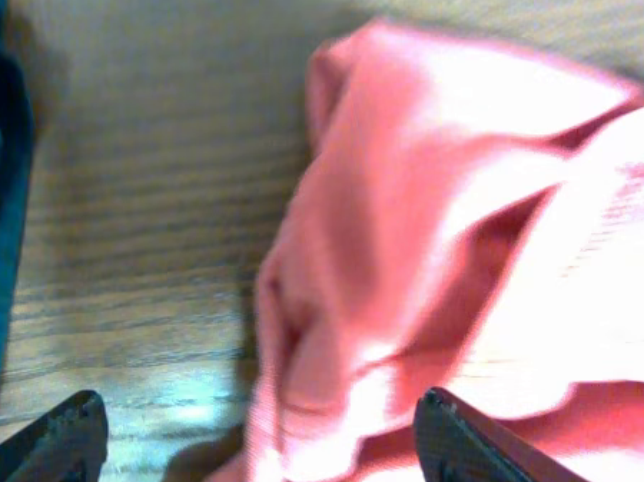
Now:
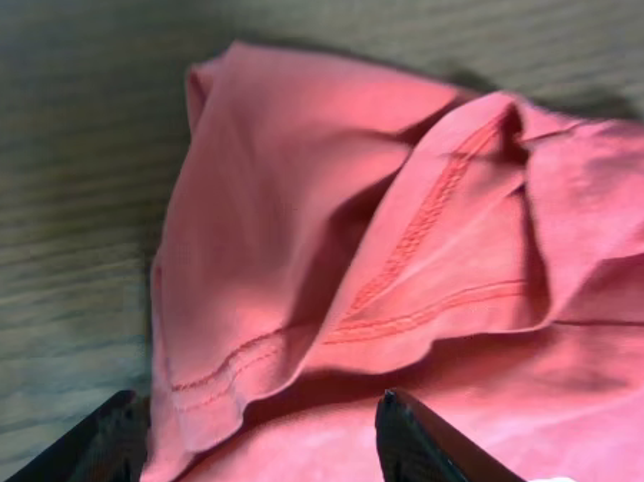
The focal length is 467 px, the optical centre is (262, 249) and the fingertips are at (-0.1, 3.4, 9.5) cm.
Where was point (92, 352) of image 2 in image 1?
[176, 365]
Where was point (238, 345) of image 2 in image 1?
[356, 367]
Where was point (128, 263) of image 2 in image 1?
[223, 269]
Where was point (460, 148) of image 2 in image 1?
[637, 160]
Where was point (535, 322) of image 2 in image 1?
out of view
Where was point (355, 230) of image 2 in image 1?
[496, 251]
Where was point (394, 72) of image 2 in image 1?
[556, 62]
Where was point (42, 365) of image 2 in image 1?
[120, 375]
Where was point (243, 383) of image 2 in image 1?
[356, 412]
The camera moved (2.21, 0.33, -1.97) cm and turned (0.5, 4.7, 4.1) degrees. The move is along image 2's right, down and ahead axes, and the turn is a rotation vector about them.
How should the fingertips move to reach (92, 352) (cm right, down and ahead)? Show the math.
Match in image 1: (176, 365)
Lens distortion: small
Corrected for the turn = (176, 365) rotated by (-0.5, -4.7, -4.1) degrees = (144, 379)
Shift in x = 144 - 92 = 52 px
Pixels from centre = 144 - 262 = -118 px
Depth = (focal length * move right - pixels from centre * move ahead) / shift = (467 * 2.21 - (-118) * (-1.97)) / 52 = (1032.07 - 232.46) / 52 = 799.61 / 52 = 15.4 cm
Right of the camera = (x - centre x) * depth / focal length = (92 - 262) * 15.4 / 467 = -5.6 cm
Down from the camera = (y - centre y) * depth / focal length = (352 - 249) * 15.4 / 467 = 3.4 cm
Offset = (right, down, depth) - fingertips = (-5.6, 3.4, 15.4) - (-0.1, 3.4, 9.5) = (-5.5, 0.0, 5.9) cm
Would the fingertips close on that exact spot? no
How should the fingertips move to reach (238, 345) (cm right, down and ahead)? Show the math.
Match in image 1: (356, 367)
Lens distortion: small
Corrected for the turn = (356, 367) rotated by (-0.5, -4.7, -4.1) degrees = (325, 364)
Shift in x = 325 - 238 = 87 px
Pixels from centre = 325 - 262 = 63 px
Depth = (focal length * move right - pixels from centre * move ahead) / shift = (467 * 2.21 - 63 * (-1.97)) / 87 = (1032.07 - (-124.11)) / 87 = 1156.18 / 87 = 13.3 cm
Right of the camera = (x - centre x) * depth / focal length = (238 - 262) * 13.3 / 467 = -0.7 cm
Down from the camera = (y - centre y) * depth / focal length = (345 - 249) * 13.3 / 467 = 2.7 cm
Offset = (right, down, depth) - fingertips = (-0.7, 2.7, 13.3) - (-0.1, 3.4, 9.5) = (-0.6, -0.7, 3.8) cm
Would the fingertips close on that exact spot? no
